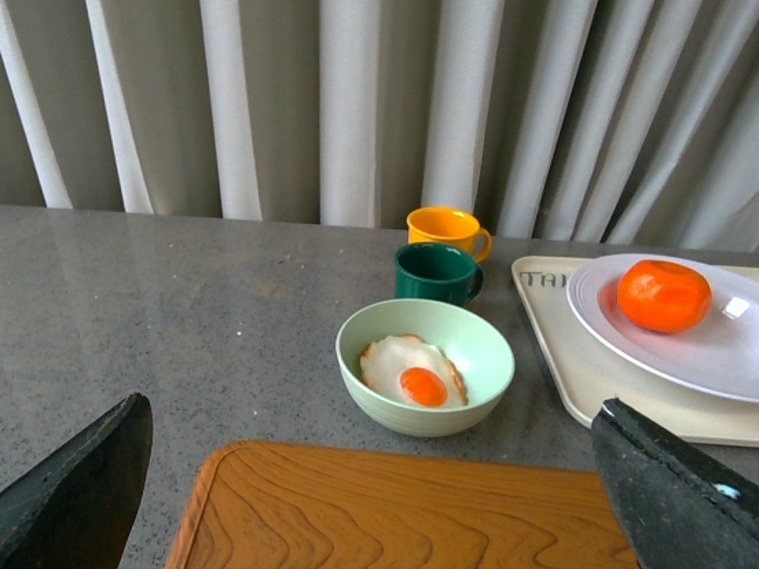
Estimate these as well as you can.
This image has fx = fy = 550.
How far left or right of the fingertips is the wooden board at (296, 531), in cm? Just the number. Use signs: + is right.
Answer: -2.1
How far left or right of the fingertips is the green bowl at (470, 341), in cm? Just the number. Positive means right.
Answer: 11.4
Report the distance the green bowl at (470, 341) lies ahead of the fingertips along the gripper's heading. (Unit: cm) Just the number.
Answer: 28.6
Could you estimate how far the wooden board at (296, 531) is from the camera, in cm? Just the number.
Answer: 32.1
